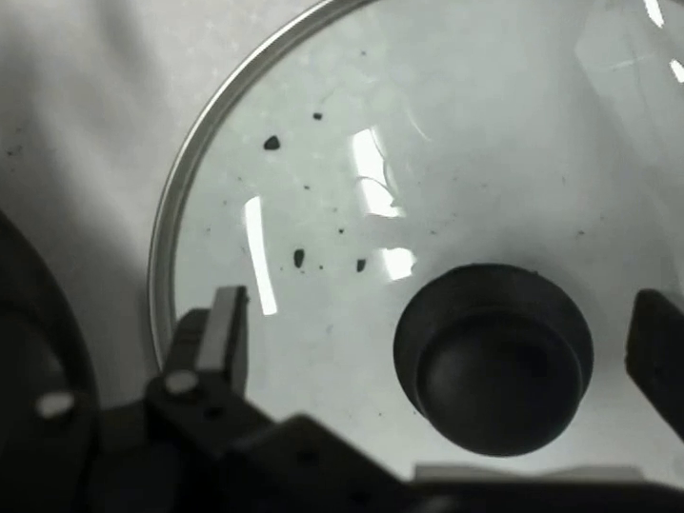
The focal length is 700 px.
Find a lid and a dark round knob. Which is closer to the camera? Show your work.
Lid: pixel (529, 135), depth ≈ 23.6 cm
Dark round knob: pixel (495, 359), depth ≈ 19.9 cm
Comparison: 19.9 < 23.6
Closer to the camera: dark round knob
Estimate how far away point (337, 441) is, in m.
0.10
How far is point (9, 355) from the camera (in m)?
0.23
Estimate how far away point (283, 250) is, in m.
0.27
